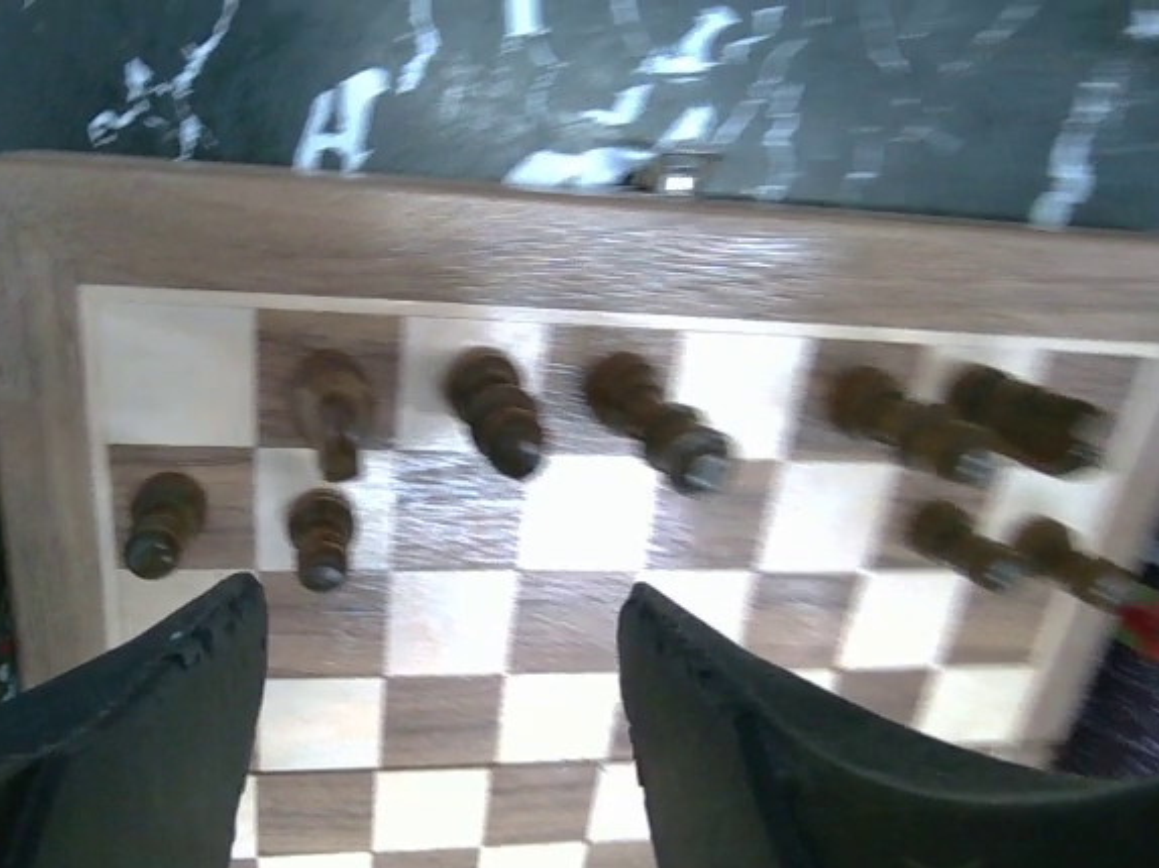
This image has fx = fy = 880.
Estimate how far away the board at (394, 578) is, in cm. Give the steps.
Actual size ≈ 28.5 cm
Edges: (12, 550), (1103, 632)
Size in pixels = √((1103 - 12)² + (632 - 550)²) = 1094 px
Depth = focal length × actual size / size in pixels = 880 × 28.5 / 1094 = 22.9 cm
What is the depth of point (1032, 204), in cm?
21.7
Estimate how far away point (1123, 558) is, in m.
0.234
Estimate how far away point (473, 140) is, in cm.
19.2
